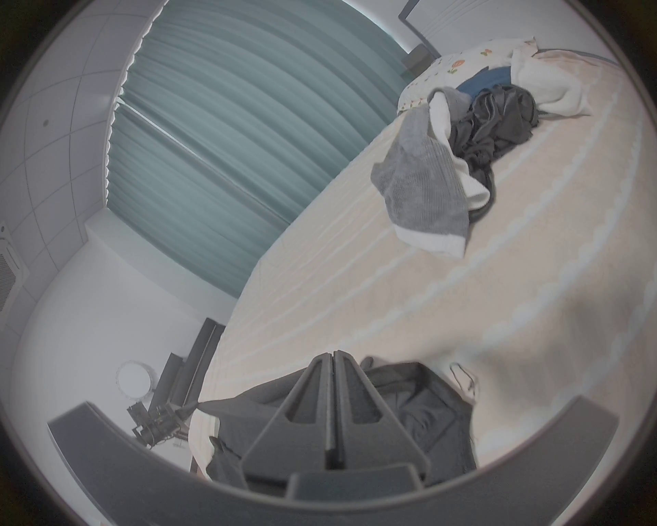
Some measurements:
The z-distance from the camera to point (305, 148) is 123.3 centimetres.
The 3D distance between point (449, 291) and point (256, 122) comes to 160.1 centimetres.
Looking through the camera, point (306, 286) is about 44.3 centimetres away.
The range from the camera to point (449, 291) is 16.5 centimetres.
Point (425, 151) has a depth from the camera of 16.0 centimetres.
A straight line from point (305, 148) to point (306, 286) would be 123.8 centimetres long.
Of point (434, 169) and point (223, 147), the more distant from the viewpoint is point (223, 147).
